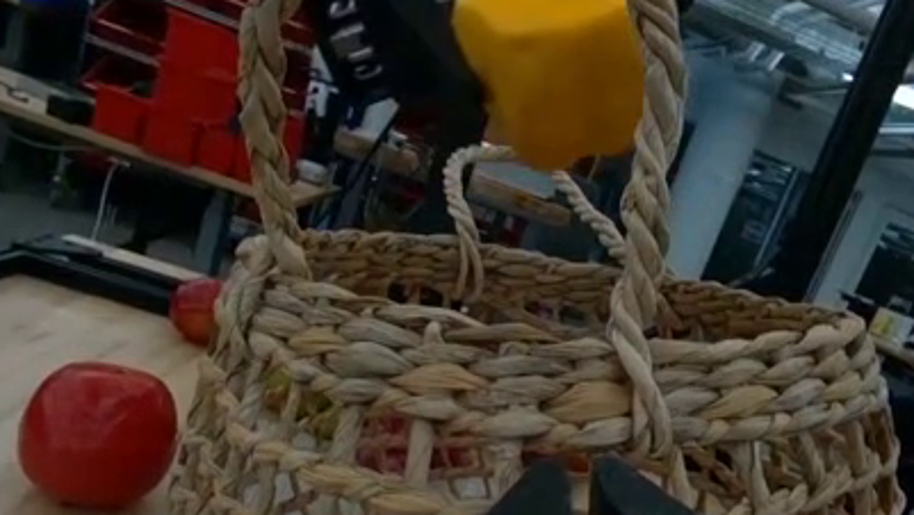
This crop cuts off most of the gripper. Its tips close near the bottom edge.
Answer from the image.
Operator: I'm trying to aim at the basket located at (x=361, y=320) — tell me the sideways and up/down shift. Answer in cm. Round it. Tell me briefly.
Robot: That's 5 centimetres left and 0 centimetres up.
Operator: What distance along the pointing axis separates the jaws from the basket? Answer in cm. Round it. Tell me briefly.
Robot: Approx. 8 centimetres.
